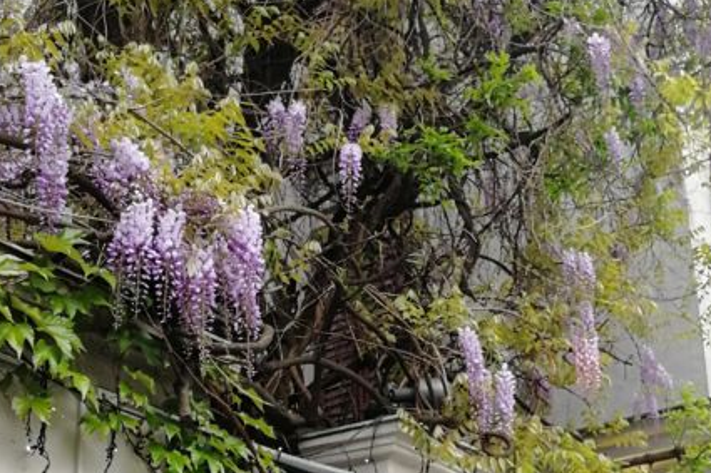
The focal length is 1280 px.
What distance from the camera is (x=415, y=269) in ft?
28.9

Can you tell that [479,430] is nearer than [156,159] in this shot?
No

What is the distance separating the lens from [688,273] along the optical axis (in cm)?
1121

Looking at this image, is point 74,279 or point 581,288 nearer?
point 74,279

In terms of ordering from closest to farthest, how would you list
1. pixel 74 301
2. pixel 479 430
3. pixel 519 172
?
pixel 74 301
pixel 479 430
pixel 519 172

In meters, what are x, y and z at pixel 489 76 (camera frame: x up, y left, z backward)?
(1.07, -0.89, -8.48)

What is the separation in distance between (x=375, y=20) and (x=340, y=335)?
2.09 m

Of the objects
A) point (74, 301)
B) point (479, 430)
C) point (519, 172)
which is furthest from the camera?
point (519, 172)

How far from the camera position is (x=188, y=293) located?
5.74 meters

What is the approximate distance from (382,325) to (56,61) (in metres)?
2.79

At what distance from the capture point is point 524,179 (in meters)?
8.81

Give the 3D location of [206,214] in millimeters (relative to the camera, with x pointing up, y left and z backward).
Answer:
(101, 690, -5938)

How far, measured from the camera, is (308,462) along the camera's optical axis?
7.04 metres

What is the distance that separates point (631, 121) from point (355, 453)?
11.0 ft

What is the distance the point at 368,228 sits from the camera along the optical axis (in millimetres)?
8610

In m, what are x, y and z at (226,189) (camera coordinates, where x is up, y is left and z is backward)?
(0.22, 0.60, -5.94)

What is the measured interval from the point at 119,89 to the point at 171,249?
3.50 feet

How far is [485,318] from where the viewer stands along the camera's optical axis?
8.02 m

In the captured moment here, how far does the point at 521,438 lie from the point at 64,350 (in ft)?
11.3

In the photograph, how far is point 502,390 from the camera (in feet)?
24.5

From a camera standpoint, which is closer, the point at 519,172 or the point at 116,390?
the point at 116,390

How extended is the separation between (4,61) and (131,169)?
0.79 meters

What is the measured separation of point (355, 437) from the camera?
7.23 metres
